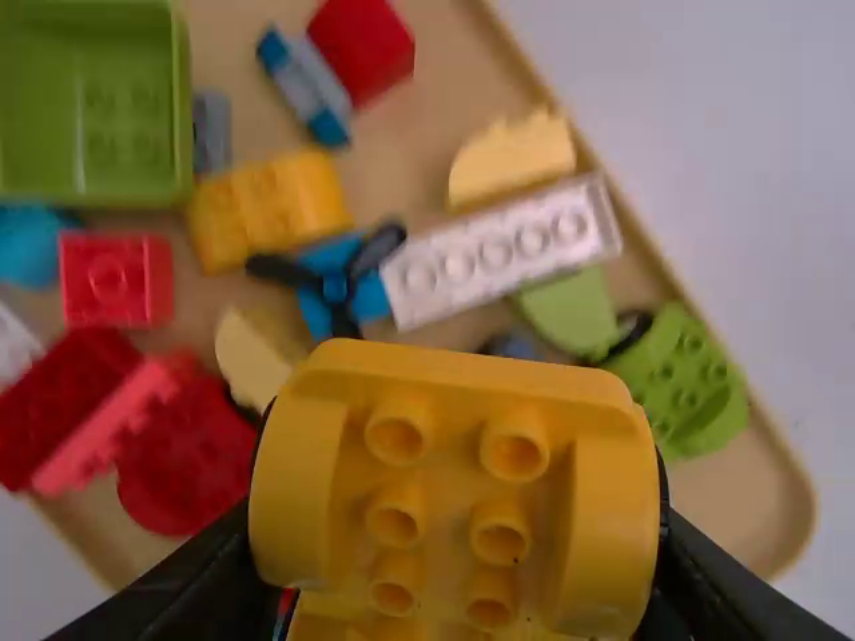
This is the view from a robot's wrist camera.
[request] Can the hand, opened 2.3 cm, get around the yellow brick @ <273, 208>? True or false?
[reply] False.
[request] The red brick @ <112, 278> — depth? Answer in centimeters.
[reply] 19.1 cm.
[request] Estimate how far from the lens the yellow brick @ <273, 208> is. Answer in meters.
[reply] 0.195 m.
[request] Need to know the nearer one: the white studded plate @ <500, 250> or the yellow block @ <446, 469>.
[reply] The yellow block.
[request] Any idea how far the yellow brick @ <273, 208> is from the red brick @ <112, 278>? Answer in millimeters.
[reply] 64 mm.
